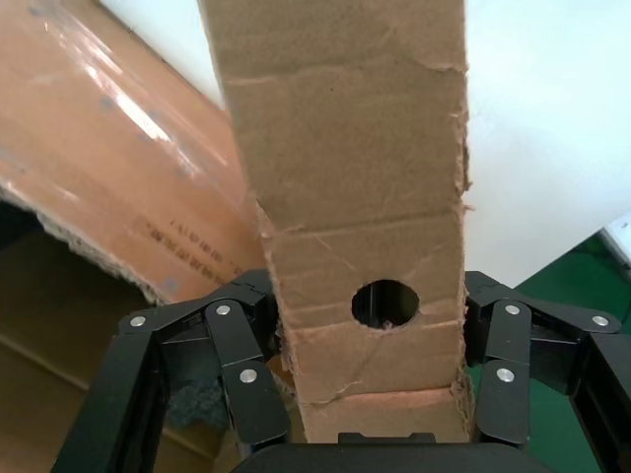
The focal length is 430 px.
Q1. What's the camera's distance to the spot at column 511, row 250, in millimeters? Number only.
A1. 389

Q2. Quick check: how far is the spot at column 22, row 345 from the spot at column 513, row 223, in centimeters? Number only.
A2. 42.2

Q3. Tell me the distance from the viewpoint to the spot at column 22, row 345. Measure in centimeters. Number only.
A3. 34.6

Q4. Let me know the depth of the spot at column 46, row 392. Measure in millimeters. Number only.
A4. 344

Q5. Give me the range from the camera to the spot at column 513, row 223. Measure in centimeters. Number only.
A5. 37.4

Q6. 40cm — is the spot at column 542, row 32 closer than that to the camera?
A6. yes

